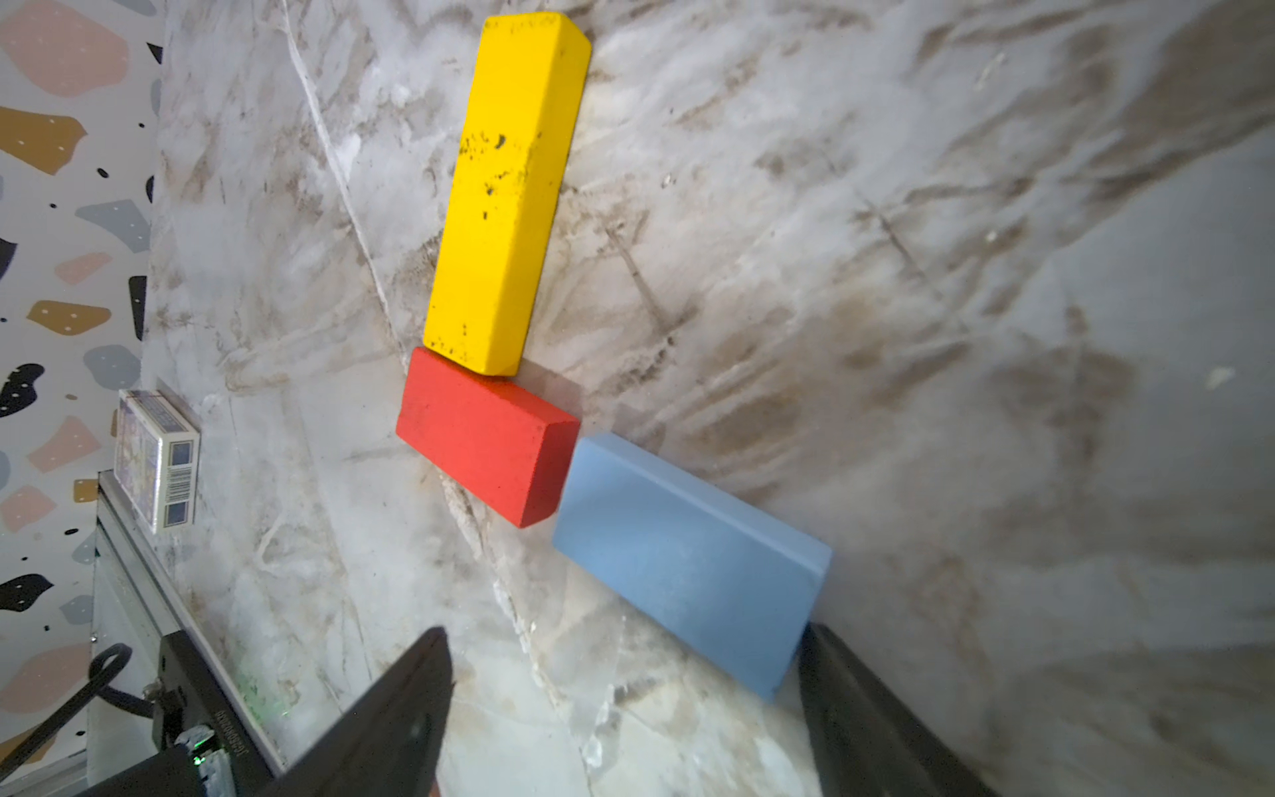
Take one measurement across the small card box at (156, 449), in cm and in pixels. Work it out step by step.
Actual span ≈ 9.0 cm
Edge pixels: (154, 534), (159, 392)
Span in the image = √((159 - 154)² + (534 - 392)²) = 142 px
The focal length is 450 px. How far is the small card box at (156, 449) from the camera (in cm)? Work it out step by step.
Distance from the camera = focal length · actual span / span in the image = 450 · 9.0 / 142 = 28.5 cm
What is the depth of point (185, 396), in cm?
28.8
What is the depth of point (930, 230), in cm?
8.5
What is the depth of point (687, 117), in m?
0.110
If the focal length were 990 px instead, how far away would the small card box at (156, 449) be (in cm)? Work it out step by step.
Distance from the camera = focal length · actual span / span in the image = 990 · 9.0 / 142 = 62.7 cm
